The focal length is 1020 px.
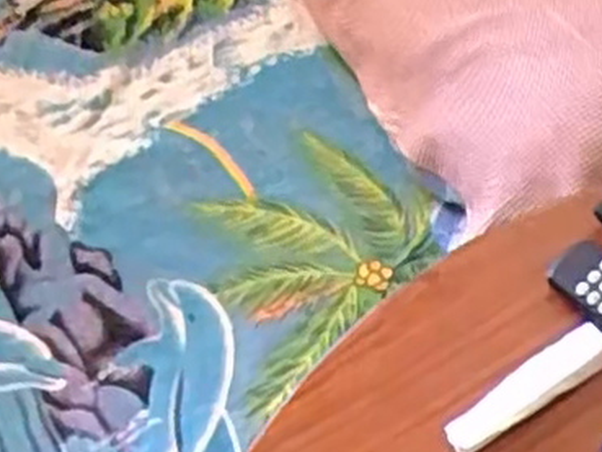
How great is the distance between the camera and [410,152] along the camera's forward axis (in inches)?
42.74

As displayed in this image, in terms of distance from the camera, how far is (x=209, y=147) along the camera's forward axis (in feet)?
3.885

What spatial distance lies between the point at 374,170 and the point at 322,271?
124mm

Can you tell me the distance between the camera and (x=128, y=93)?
4.034ft

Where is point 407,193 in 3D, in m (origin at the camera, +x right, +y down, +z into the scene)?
(0.113, -0.035, 1.093)

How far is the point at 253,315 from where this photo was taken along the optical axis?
1.093 m

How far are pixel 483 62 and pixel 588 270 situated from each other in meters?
0.353

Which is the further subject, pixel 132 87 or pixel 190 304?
pixel 132 87

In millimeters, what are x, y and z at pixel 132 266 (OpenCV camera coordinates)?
(-170, 40, 1146)

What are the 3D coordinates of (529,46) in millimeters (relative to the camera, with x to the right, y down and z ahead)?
(227, -180, 997)

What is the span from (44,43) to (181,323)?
39.6 cm

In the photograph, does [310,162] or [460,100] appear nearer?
[460,100]

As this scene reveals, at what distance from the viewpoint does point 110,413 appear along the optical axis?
3.482ft

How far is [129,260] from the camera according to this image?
114.9cm

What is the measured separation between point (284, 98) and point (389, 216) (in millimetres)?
198

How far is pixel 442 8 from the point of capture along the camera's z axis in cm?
105.5

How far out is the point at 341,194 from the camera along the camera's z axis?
1142 millimetres

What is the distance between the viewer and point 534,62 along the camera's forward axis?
0.995m

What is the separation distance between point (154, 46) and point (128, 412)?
0.437 m

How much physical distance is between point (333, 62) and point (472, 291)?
1.671 ft
